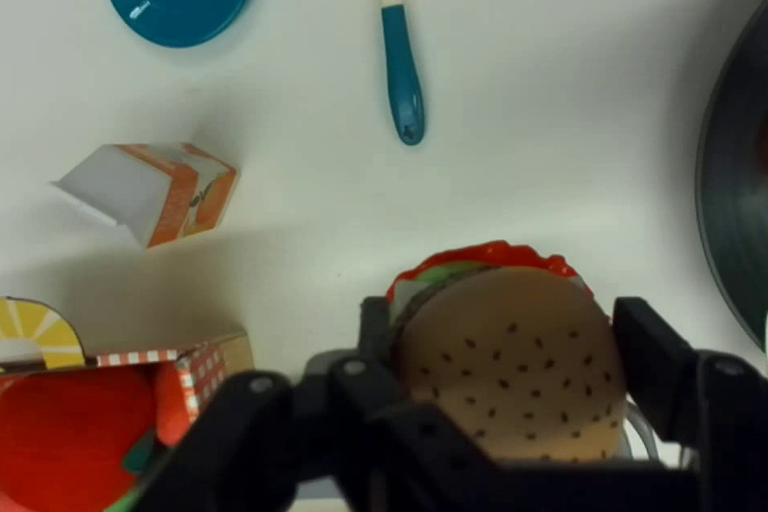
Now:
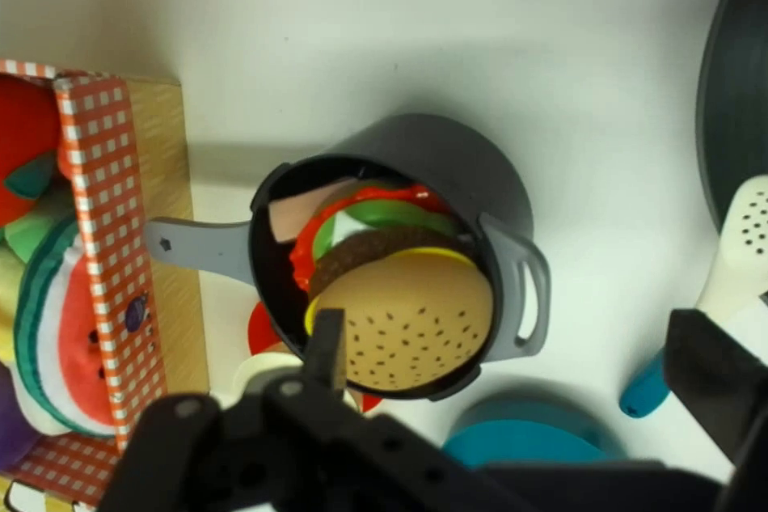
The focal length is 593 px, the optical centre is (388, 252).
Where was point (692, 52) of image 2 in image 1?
[677, 214]
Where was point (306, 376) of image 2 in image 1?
on the gripper
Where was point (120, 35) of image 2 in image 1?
[185, 303]
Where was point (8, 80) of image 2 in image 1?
[114, 370]
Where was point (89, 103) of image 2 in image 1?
[201, 372]
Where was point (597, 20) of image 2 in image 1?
[596, 207]
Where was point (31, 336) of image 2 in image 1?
out of view
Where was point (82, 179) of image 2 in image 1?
hidden
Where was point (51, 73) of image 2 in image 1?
[173, 355]
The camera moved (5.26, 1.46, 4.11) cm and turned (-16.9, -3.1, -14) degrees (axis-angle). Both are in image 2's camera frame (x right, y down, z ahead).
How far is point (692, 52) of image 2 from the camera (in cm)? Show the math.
In image 1: (677, 214)
Lens distortion: small
Without the rotation = (677, 214) rotated by (16.9, 3.1, 14) degrees = (756, 111)
Disparity in x = 756 - 692 = 64 px
Pixels from centre = 756 - 388 = 368 px
Depth = (focal length × move right - pixels from centre × move ahead) / disparity = (593 × 5.26 - 368 × 4.11) / 64 = (3119.18 - 1512.48) / 64 = 1606.7 / 64 = 25.1 cm
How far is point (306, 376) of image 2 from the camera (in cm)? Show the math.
In image 1: it moves with the camera, so can't triangulate
Depth by eye ≈ 12.1 cm
